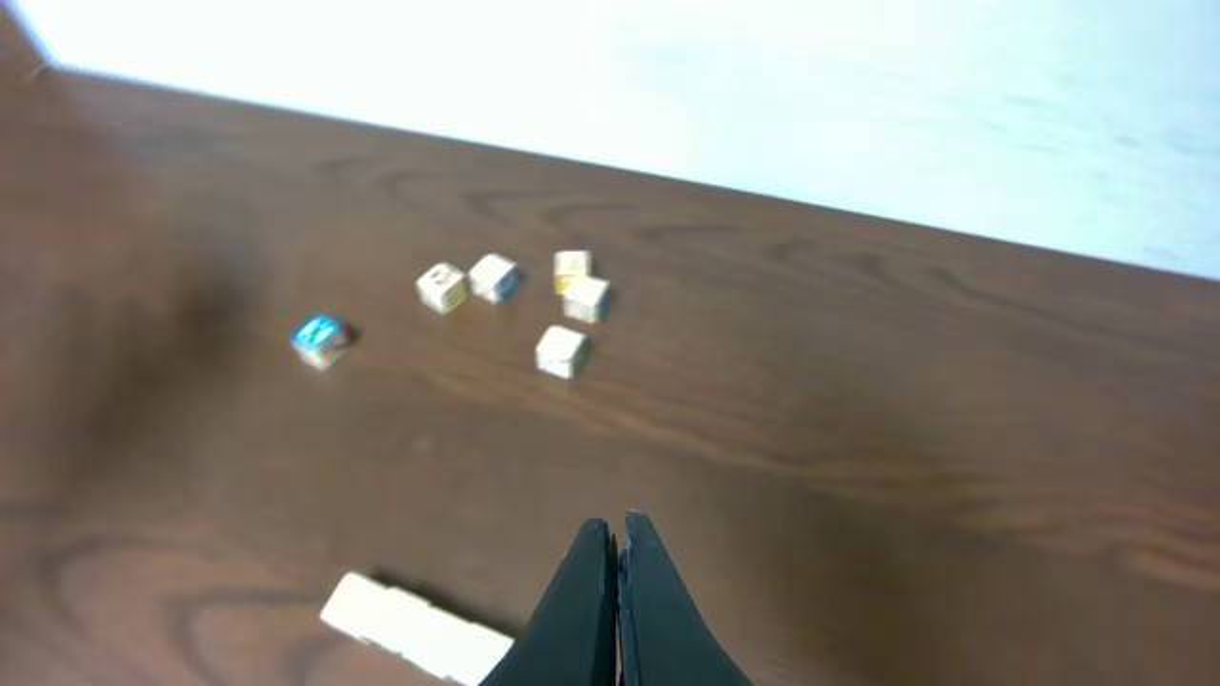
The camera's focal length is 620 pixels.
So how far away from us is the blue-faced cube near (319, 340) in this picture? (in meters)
~0.523 meters.
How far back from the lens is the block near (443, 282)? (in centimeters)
~56.9 centimeters.
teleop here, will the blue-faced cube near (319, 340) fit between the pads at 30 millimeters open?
No.
